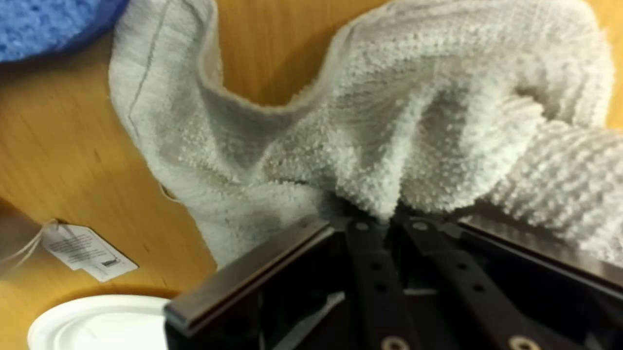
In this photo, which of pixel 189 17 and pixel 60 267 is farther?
pixel 60 267

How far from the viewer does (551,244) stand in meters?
0.107

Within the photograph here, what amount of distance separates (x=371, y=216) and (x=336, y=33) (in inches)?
2.71

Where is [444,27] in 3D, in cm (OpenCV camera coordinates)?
(4.5, -5.0, 12.1)

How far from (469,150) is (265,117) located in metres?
0.074

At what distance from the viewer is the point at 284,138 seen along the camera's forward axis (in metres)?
0.142

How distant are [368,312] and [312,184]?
7.3 centimetres

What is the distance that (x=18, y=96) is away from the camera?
0.486ft

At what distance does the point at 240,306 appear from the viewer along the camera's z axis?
87 mm

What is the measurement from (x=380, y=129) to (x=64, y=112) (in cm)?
13.2

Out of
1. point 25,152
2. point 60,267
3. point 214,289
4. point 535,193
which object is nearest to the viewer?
point 214,289

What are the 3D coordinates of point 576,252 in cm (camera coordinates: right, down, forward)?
(7.6, 2.2, 10.3)

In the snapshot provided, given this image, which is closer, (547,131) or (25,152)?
(547,131)

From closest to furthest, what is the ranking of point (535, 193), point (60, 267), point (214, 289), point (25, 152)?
point (214, 289) → point (535, 193) → point (25, 152) → point (60, 267)

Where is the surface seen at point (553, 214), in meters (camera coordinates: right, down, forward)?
(0.077, 0.012, 0.115)

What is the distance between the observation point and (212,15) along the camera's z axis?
5.01 inches

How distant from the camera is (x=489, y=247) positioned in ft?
0.364

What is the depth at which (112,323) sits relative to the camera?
24.3cm

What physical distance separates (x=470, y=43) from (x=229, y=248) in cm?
12.2

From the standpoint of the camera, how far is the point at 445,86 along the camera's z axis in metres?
0.120

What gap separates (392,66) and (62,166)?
0.514ft

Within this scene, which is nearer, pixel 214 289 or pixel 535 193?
pixel 214 289

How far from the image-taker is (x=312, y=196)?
14.3cm
